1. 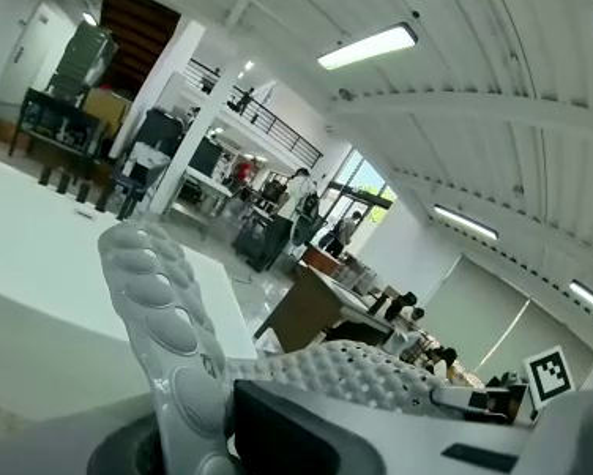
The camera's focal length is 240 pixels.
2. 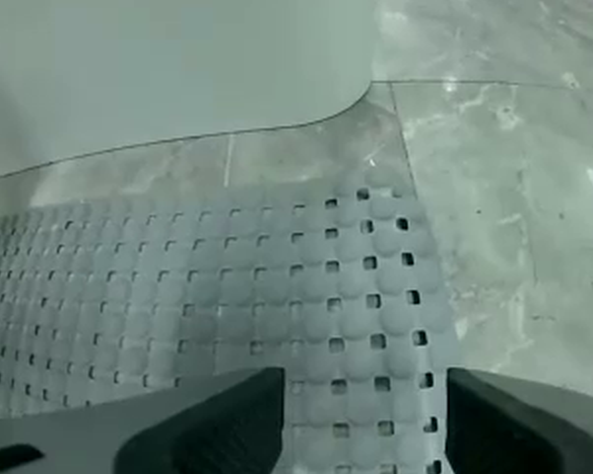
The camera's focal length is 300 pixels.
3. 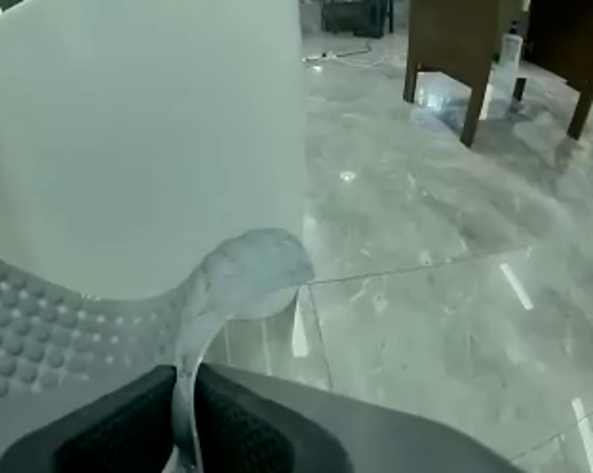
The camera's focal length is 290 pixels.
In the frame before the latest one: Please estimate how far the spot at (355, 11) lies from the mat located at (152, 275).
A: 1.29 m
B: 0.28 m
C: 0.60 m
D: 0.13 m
B
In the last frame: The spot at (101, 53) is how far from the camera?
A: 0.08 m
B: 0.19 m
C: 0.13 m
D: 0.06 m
B
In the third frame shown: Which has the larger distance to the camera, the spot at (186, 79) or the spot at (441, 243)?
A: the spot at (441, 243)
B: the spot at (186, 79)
A
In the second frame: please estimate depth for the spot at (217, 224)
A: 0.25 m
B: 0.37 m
A
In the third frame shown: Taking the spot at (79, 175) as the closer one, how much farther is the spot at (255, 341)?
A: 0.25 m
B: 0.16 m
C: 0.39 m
A
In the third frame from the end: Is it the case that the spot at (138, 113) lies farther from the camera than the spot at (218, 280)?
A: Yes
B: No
A
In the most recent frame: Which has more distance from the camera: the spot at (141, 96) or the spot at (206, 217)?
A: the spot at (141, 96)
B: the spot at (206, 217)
B
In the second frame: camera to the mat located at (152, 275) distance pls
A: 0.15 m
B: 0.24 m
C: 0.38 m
B
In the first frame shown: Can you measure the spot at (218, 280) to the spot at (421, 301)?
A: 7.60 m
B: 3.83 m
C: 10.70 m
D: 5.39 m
D
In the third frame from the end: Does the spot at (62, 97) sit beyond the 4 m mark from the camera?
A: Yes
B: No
B
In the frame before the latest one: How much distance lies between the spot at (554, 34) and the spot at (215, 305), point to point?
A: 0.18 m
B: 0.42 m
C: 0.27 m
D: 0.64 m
D
